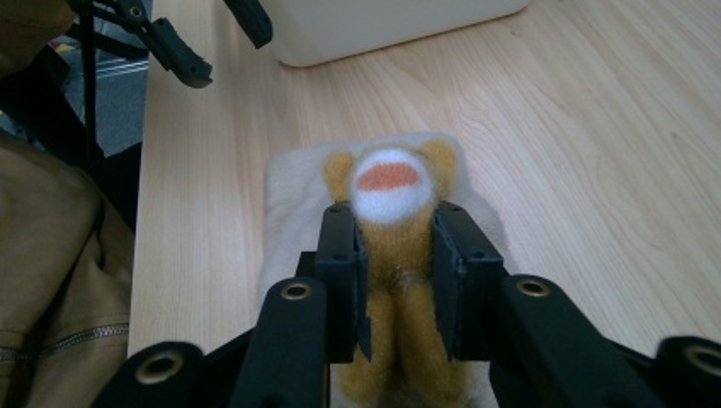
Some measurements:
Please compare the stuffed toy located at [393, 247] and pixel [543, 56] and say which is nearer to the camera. the stuffed toy located at [393, 247]
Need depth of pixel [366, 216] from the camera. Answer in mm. 96 millimeters
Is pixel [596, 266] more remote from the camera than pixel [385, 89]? no
